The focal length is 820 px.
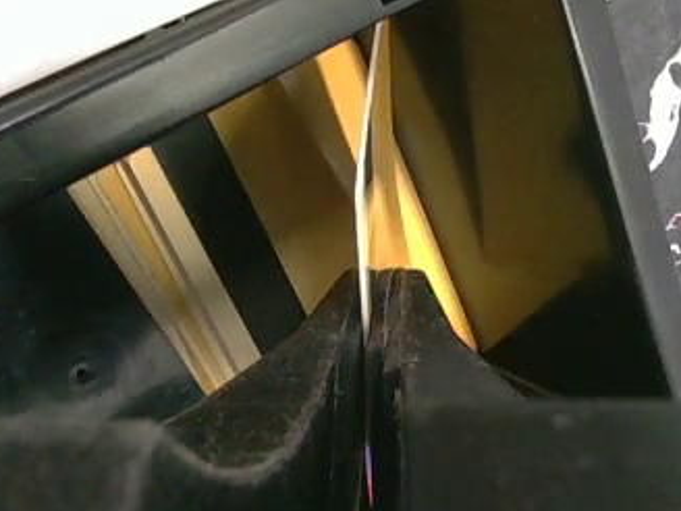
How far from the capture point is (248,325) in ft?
0.568

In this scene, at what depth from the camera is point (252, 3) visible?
0.308ft

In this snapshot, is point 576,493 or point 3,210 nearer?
point 576,493

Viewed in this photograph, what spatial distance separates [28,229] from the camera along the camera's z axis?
16.1 cm

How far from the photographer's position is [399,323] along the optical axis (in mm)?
110

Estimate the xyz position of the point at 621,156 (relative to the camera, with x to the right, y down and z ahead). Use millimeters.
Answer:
(45, -16, 128)

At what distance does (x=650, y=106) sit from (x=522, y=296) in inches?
4.00

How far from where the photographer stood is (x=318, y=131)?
0.554ft

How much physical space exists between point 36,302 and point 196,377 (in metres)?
0.036

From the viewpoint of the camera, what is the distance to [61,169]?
0.087 m

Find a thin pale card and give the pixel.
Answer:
[364, 202]

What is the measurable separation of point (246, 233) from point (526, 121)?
0.062 metres

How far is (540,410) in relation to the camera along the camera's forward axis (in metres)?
0.034

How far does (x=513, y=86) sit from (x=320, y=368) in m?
0.065

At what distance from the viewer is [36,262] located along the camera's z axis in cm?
16.3

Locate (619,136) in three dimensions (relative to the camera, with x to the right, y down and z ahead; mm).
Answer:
(45, -19, 126)

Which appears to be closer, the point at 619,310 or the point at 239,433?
the point at 239,433

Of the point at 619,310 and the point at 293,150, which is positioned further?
the point at 293,150
